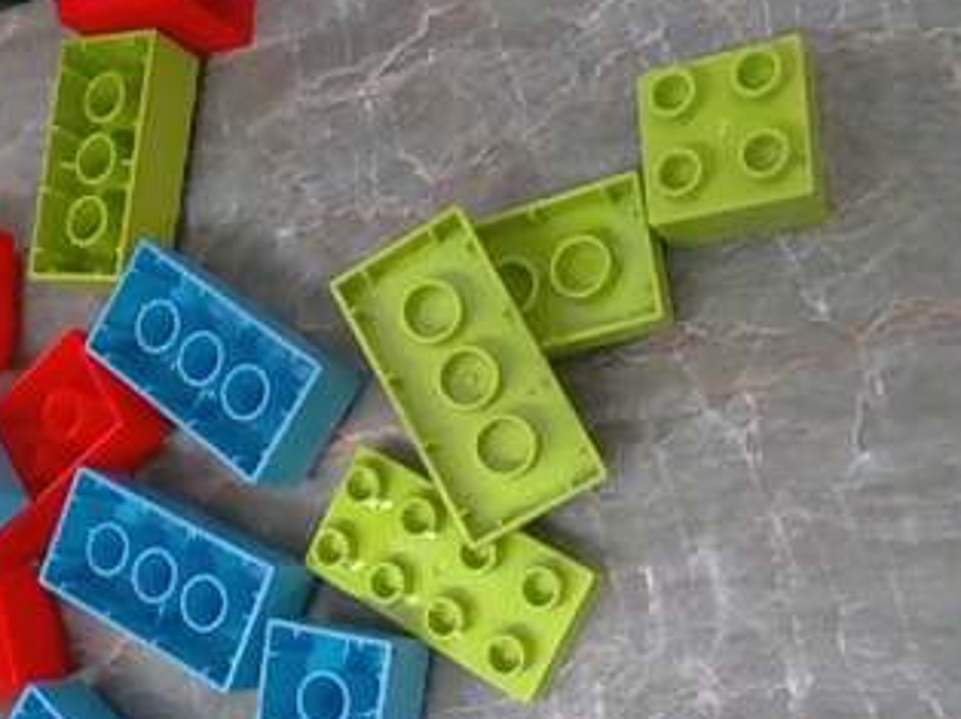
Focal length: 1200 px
After a horizontal flip of the picture, would the lime green brick seen at column 500, row 439 sit further to the right or left than the blue lego seen at column 221, row 371?
Left
If a reach ended at the lime green brick seen at column 500, row 439 instead of the blue lego seen at column 221, row 371, which way must the arm go to fix it, left or right?
Left
If a crop mistakenly cut the green lego seen at column 732, row 166 out of the photo, which half was kept, right or left?
Left
